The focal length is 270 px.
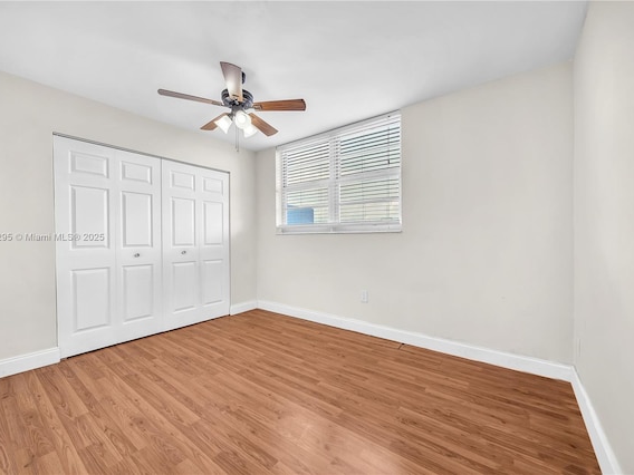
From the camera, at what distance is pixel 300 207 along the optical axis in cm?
382

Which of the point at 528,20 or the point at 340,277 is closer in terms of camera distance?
the point at 528,20

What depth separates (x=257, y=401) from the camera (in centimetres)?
182

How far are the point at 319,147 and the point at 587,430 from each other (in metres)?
3.46

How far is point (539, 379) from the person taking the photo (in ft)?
6.73

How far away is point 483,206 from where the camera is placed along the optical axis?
7.80ft

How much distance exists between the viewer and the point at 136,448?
141cm

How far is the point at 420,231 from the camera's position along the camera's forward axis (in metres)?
2.73

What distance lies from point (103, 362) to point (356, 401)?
2.26 metres

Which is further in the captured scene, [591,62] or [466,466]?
[591,62]

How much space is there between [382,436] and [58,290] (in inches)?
117

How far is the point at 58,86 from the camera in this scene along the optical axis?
7.95 ft

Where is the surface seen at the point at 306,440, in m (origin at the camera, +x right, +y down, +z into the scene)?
(-0.06, 1.11, 1.47)

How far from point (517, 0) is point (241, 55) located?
5.79ft

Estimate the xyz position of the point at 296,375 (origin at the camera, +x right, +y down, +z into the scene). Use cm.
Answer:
(-17, 112, 218)

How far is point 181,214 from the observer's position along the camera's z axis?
3387 mm

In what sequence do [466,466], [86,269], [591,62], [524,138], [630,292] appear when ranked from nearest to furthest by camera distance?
[630,292] → [466,466] → [591,62] → [524,138] → [86,269]

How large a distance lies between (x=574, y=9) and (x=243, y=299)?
430cm

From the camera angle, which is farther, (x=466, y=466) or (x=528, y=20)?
(x=528, y=20)

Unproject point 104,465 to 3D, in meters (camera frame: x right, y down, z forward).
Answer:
(-1.04, 1.11, 1.31)

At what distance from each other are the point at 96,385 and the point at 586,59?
4001 mm

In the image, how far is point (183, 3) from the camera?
61.3 inches

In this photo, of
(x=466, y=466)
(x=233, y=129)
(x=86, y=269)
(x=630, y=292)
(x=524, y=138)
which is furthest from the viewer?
(x=233, y=129)
